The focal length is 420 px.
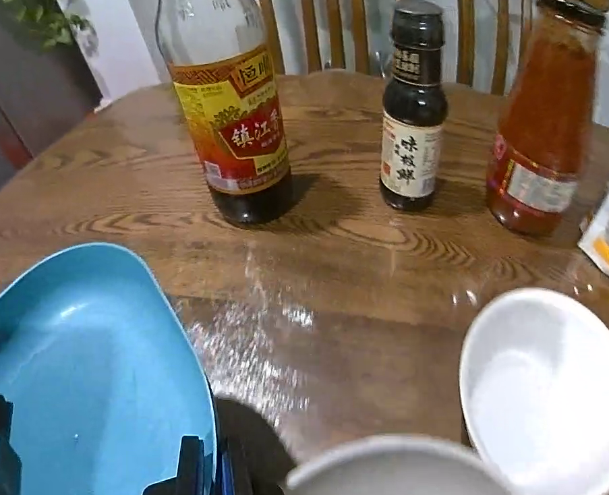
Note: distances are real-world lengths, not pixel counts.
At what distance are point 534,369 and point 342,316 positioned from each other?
0.127 m

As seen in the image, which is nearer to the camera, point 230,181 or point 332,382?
point 332,382

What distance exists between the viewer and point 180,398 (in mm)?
133

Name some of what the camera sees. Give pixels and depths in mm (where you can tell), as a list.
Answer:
- bowls [550,398]: 206 mm
- small bottle [412,108]: 249 mm
- tall bottle [226,81]: 217 mm
- sauce jar [543,115]

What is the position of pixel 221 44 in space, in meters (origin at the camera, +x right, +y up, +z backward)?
(-0.038, 0.112, -0.204)

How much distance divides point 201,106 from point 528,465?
0.273 metres

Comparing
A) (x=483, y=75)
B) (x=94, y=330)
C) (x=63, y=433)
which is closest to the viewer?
(x=63, y=433)

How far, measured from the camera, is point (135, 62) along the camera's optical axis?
1131mm

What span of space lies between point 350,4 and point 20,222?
935 mm

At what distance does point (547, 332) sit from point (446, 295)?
75 mm

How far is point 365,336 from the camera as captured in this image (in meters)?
0.246

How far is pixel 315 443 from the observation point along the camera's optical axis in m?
0.204

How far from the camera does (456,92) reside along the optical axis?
441mm

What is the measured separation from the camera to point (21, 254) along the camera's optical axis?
317 millimetres

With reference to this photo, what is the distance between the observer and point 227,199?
289 mm

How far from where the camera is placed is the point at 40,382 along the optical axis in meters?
0.140

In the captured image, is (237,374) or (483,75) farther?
(483,75)

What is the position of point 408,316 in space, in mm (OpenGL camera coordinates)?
(66, -41, -255)
